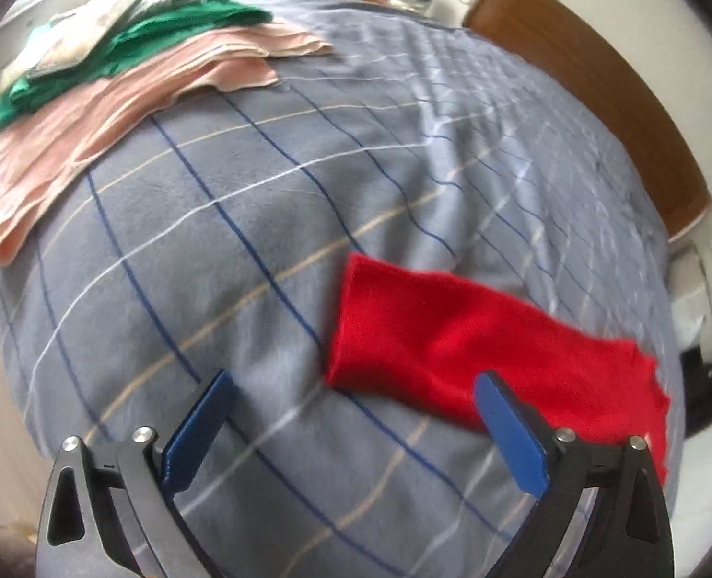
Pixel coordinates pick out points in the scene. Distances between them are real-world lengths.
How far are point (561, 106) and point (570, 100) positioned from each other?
0.432ft

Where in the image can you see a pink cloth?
(92,119)

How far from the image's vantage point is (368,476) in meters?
0.10

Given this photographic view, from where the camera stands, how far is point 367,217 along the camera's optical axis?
0.512ft

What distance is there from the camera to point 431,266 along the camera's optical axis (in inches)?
6.36

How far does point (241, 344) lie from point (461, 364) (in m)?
0.11

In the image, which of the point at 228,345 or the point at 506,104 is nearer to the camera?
the point at 228,345

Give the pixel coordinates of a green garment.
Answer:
(131, 38)

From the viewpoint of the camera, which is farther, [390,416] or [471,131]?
[471,131]

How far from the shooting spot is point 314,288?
0.13m

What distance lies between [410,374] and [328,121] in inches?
6.58

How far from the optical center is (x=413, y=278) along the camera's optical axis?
14.6cm

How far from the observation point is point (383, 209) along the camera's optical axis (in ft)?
0.54

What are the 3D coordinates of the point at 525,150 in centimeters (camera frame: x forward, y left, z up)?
(34.2, -24.5, 19.9)

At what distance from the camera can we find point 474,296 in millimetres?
161

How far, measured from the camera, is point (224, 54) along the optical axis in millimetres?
148

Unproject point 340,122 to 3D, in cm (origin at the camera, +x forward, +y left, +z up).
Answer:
(18.4, 1.1, 11.7)

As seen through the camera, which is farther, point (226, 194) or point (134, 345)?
point (226, 194)

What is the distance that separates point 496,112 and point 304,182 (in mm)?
403
